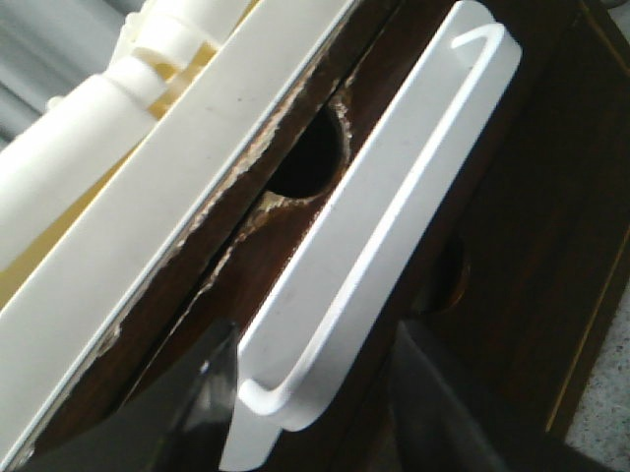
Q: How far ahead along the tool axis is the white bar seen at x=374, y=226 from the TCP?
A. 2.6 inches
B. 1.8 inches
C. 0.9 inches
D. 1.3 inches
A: A.
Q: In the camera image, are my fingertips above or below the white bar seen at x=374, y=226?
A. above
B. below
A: B.
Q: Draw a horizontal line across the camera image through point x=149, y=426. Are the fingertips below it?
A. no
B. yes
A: A.
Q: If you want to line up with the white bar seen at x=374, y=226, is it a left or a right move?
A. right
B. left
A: A.
